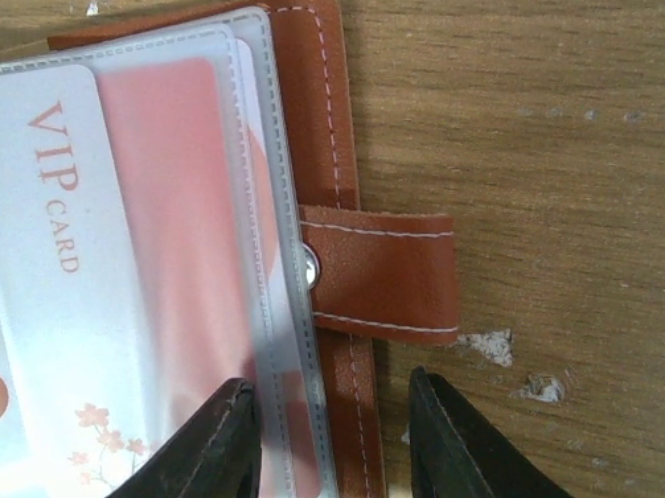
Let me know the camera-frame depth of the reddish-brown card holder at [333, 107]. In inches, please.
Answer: 3.4
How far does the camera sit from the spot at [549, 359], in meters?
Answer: 0.091
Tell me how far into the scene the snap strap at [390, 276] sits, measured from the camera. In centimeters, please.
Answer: 8.5
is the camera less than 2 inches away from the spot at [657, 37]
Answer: Nope
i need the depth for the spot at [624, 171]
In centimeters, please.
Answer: 8.4
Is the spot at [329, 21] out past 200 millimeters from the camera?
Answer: Nope
